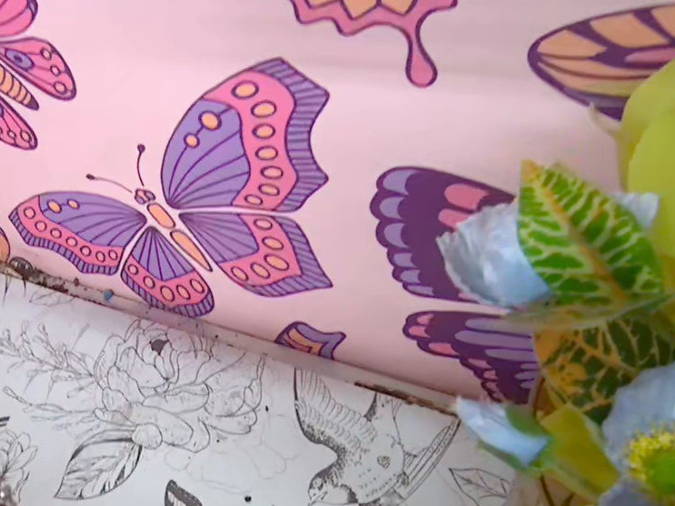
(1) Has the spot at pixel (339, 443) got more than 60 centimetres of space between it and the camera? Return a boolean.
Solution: False
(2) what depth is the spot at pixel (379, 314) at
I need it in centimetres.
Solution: 47.0 centimetres
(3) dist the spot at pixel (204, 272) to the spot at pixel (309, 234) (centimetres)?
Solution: 10.2 centimetres
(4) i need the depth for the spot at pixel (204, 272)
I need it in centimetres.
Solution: 49.4 centimetres
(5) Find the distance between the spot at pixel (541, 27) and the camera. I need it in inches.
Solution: 13.3 inches
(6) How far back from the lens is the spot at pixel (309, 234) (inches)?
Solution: 17.5 inches
